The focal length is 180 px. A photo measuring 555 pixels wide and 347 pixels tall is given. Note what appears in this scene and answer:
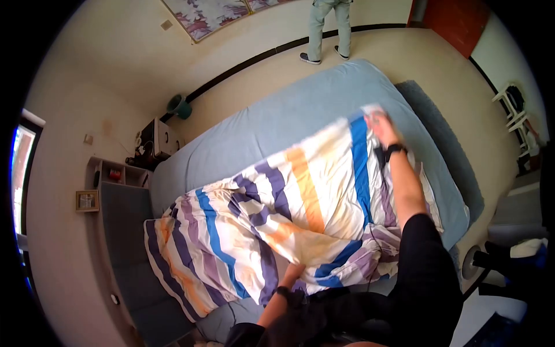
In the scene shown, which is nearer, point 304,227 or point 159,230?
point 304,227

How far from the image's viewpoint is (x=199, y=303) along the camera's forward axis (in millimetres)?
800

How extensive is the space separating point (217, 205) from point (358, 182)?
2.454ft

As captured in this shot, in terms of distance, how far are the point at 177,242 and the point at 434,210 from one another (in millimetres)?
1505

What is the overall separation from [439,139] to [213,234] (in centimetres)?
217.3

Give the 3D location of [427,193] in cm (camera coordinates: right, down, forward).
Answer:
(77.8, 3.8, 72.9)

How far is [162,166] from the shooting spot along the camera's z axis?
117.4 cm

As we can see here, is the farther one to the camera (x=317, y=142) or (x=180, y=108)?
(x=180, y=108)

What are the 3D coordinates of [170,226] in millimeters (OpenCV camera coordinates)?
(-753, 269, 989)

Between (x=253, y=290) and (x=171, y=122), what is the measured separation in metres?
1.89

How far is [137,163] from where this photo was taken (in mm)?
1156

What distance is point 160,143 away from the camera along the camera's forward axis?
4.004 feet

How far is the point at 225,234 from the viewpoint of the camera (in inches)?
33.32

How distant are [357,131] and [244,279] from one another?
0.83 m

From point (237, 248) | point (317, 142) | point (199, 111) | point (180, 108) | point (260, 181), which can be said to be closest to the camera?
point (317, 142)

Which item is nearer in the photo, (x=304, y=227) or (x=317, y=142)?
(x=317, y=142)

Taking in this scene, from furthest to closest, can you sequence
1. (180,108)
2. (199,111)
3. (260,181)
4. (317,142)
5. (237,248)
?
(199,111)
(180,108)
(260,181)
(237,248)
(317,142)

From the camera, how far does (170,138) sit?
1.37 meters

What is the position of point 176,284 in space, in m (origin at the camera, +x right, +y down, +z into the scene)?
(-0.680, 0.626, 0.853)

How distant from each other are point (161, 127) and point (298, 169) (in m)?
1.34

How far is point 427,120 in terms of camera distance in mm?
1309

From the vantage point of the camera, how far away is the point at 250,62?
163.2 centimetres

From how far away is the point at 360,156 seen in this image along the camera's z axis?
0.72 metres
